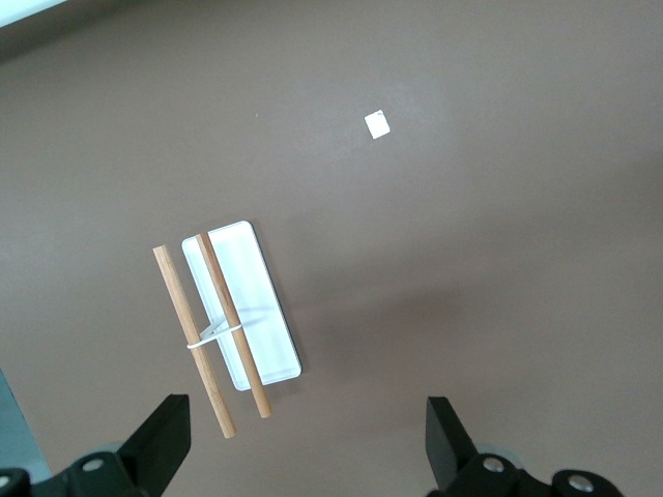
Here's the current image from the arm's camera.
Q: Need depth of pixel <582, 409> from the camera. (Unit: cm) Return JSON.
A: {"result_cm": 56.5}
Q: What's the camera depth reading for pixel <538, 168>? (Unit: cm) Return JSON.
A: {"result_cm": 51.7}
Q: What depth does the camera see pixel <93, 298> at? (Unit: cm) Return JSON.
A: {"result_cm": 60.3}
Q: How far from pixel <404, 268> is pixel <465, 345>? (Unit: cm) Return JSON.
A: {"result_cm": 14.0}
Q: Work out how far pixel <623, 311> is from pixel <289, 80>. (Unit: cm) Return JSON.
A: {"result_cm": 54.4}
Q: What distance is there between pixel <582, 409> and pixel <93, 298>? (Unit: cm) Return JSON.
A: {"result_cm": 73.4}
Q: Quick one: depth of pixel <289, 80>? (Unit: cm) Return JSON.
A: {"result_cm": 52.6}
